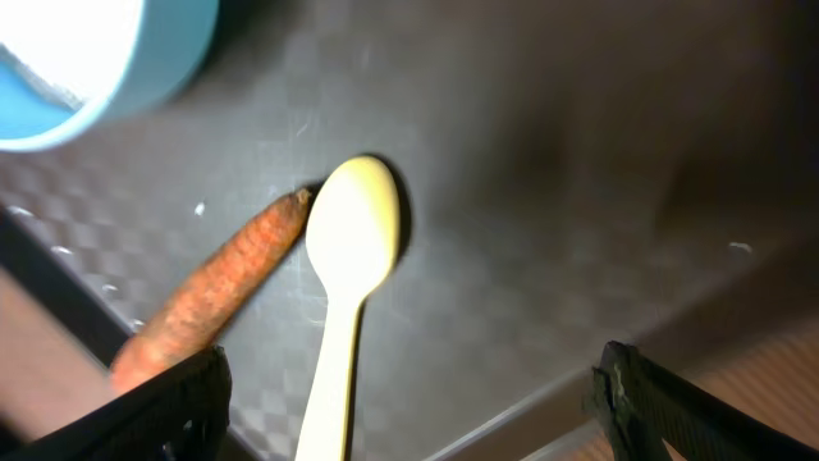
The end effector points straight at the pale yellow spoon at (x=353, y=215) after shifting 1.9 centimetres left and 1.4 centimetres up.
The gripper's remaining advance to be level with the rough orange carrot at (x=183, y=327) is 6.0 centimetres.
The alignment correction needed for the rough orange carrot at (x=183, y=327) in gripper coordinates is 8.8 centimetres left and 3.2 centimetres down.
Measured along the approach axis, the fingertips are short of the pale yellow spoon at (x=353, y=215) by 6.5 centimetres.
